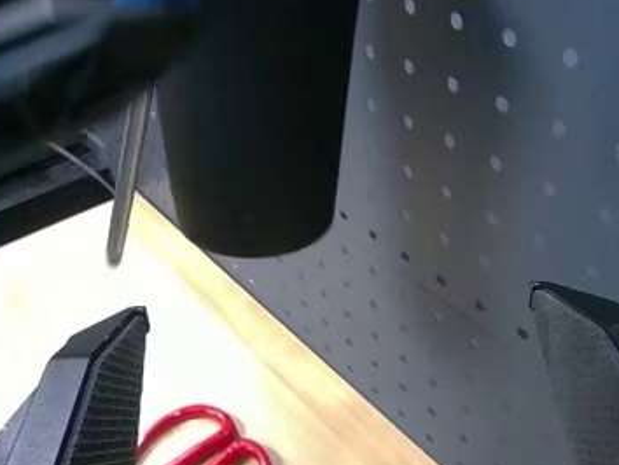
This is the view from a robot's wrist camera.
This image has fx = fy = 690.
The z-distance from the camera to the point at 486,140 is 267 millimeters.
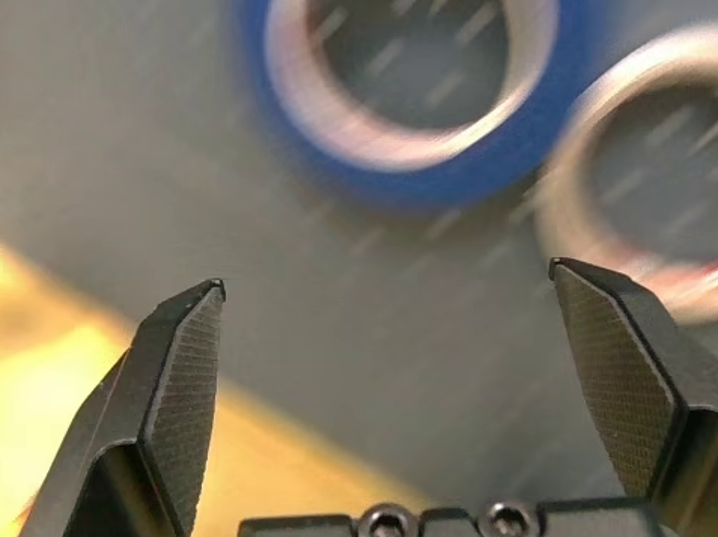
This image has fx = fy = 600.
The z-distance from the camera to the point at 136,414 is 85 millimeters.
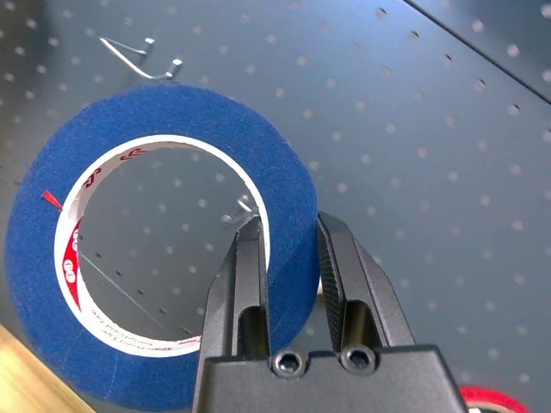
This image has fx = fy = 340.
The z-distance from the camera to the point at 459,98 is 255 millimeters.
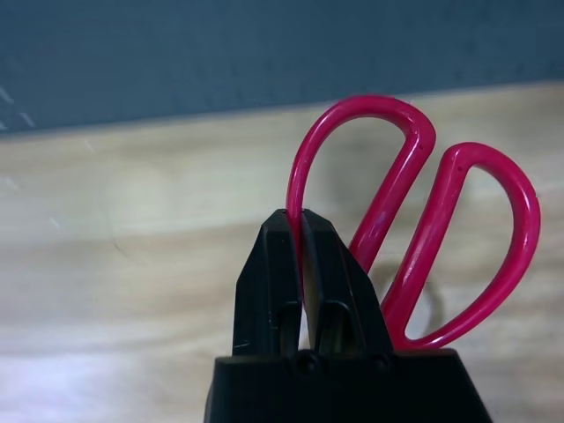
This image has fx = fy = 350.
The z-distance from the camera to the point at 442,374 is 63 millimeters.
